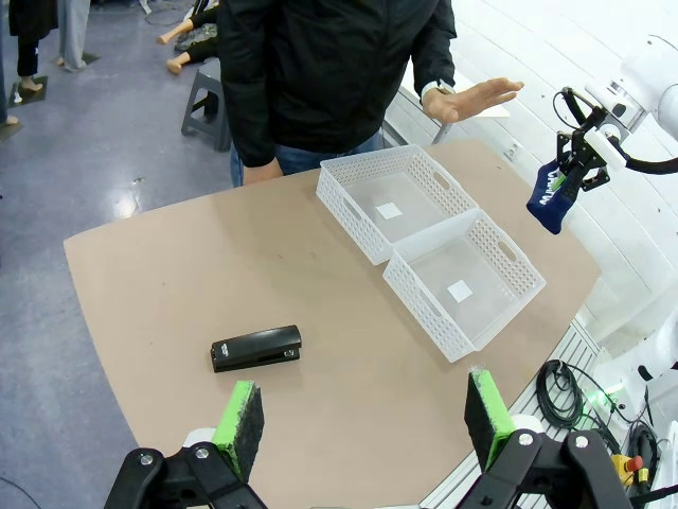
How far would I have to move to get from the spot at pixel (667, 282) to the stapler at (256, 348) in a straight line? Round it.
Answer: Approximately 205 centimetres
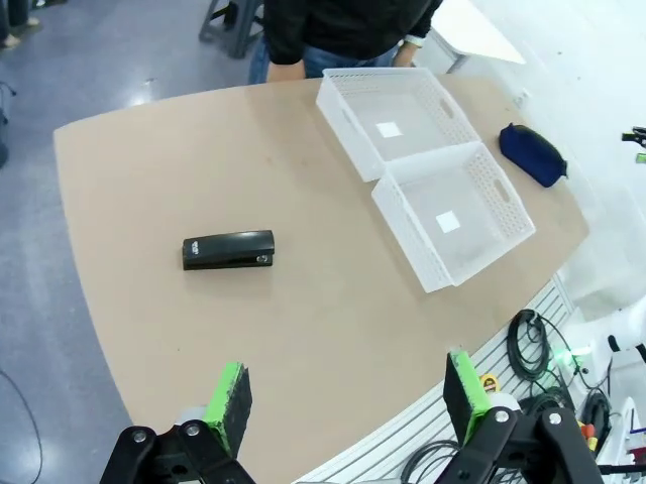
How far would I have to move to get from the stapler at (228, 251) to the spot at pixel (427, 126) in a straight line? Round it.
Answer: Approximately 54 centimetres
